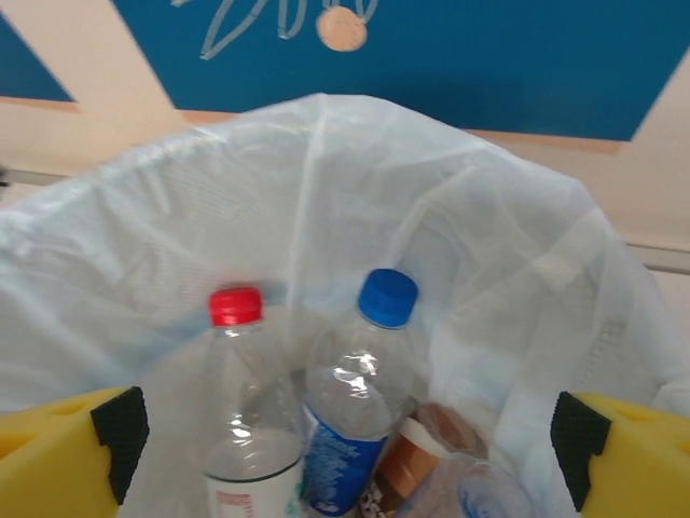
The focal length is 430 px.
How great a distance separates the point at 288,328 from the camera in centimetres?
27.8

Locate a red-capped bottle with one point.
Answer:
(242, 433)

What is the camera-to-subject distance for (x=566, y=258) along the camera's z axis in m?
0.127

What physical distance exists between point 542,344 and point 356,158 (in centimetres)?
9.9

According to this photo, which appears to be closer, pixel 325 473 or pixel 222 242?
pixel 222 242

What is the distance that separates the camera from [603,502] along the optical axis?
0.078 meters

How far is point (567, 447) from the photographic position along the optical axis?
89 millimetres

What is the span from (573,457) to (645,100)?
31.6cm

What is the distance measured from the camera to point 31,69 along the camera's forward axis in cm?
42.8

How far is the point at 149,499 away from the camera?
0.260m

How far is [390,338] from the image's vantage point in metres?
0.229

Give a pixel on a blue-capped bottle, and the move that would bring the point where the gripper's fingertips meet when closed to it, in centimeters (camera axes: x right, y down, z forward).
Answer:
(355,398), offset (0.6, 4.5, 14.5)

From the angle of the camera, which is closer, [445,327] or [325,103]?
[325,103]

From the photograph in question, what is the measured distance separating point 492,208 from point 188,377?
0.220m

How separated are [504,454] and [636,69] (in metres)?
0.269

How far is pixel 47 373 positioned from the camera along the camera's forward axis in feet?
0.632

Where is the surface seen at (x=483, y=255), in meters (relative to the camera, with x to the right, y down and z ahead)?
(0.051, -0.001, 0.154)

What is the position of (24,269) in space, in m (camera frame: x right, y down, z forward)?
(-0.131, 0.004, 0.172)

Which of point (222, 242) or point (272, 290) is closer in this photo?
point (222, 242)
